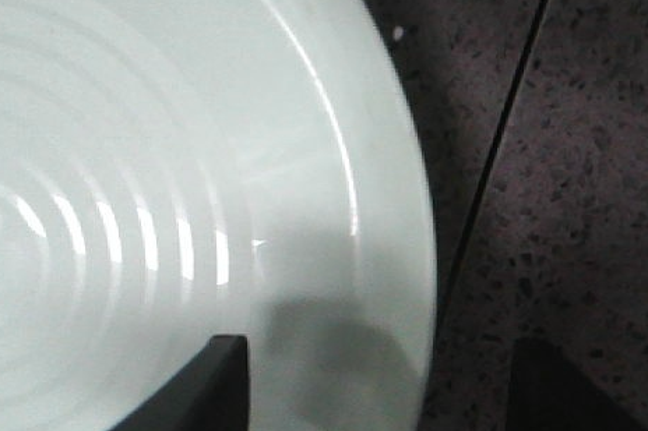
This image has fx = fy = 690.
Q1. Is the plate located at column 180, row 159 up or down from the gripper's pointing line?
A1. Up.

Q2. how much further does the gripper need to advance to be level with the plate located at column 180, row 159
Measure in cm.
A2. 2.9 centimetres.

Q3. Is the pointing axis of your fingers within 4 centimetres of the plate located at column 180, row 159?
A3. No.

